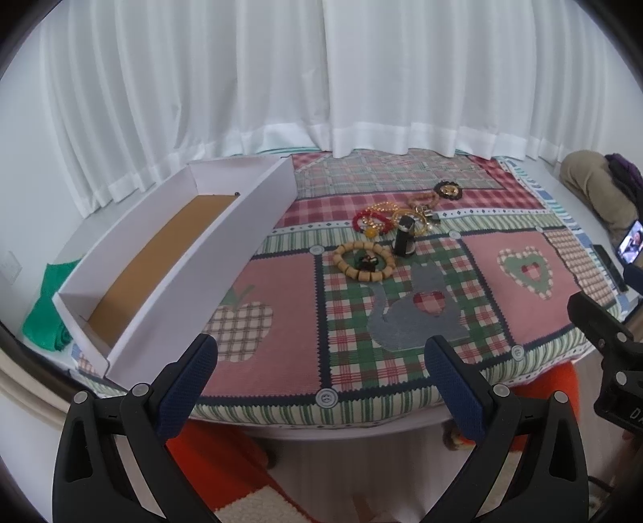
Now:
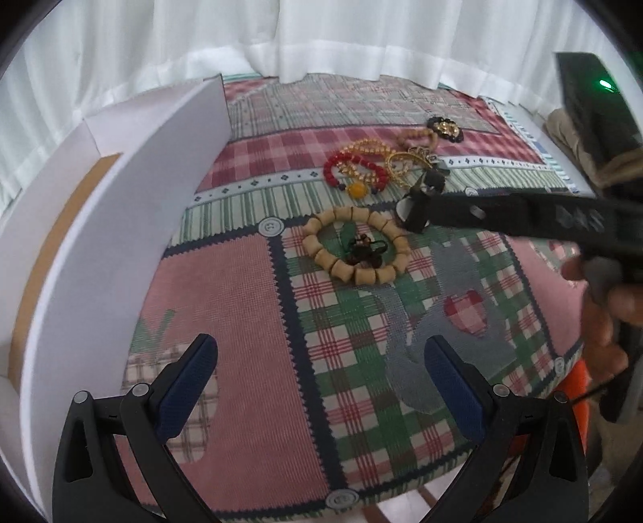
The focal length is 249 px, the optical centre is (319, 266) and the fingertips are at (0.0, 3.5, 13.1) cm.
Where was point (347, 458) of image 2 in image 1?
[335, 365]
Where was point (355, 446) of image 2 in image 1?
[341, 359]
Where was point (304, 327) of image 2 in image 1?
[326, 298]
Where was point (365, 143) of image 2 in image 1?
[383, 204]
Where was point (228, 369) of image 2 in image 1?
[279, 315]
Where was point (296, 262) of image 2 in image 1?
[328, 268]
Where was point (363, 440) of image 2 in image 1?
[346, 356]
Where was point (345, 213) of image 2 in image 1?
[359, 245]
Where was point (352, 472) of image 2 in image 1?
[336, 375]
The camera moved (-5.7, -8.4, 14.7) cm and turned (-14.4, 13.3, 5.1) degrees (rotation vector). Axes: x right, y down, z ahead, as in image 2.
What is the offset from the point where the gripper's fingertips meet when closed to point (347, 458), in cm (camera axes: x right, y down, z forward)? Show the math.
In image 1: (335, 365)
Lens distortion: too large to triangulate
Depth ~ 12.7 cm
Right of the camera ~ 1.9 cm
Down from the camera ~ 12.6 cm
Offset = (right, down, depth) - fingertips = (1.9, 12.6, 12.7) - (0.0, 3.5, 13.1) = (1.9, 9.1, -0.4) cm
Between the fingers? no
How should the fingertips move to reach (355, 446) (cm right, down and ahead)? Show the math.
In image 1: (341, 359)
Lens distortion: too large to triangulate
Depth ~ 13.2 cm
Right of the camera ~ 2.4 cm
Down from the camera ~ 12.0 cm
Offset = (right, down, depth) - fingertips = (2.4, 12.0, 13.2) - (0.0, 3.5, 13.1) = (2.4, 8.5, 0.1) cm
Between the fingers? no
